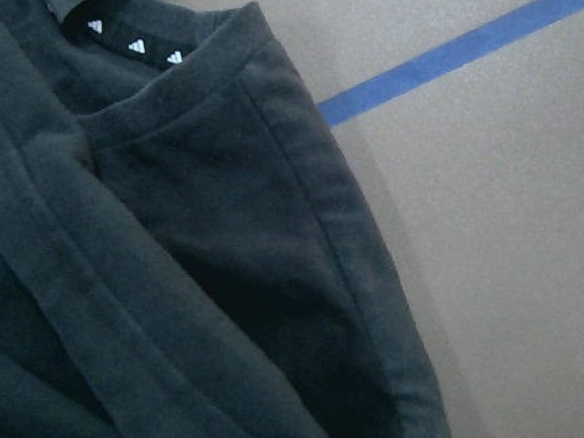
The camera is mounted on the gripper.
**Please tell me the depth of the surface at (199, 6) as seen from the camera. (Unit: centimetres)**
23.0 cm

**Depth reading at the surface at (332, 176)? (Unit: centimetres)**
19.2 cm

**depth from camera for the surface at (579, 233)
(Unit: centimetres)**
17.2 cm

**Depth reading at the surface at (408, 296)? (Unit: centimetres)**
18.1 cm

**What depth would a depth sensor at the camera report for the surface at (499, 124)? (Unit: centimetres)**
18.7 cm

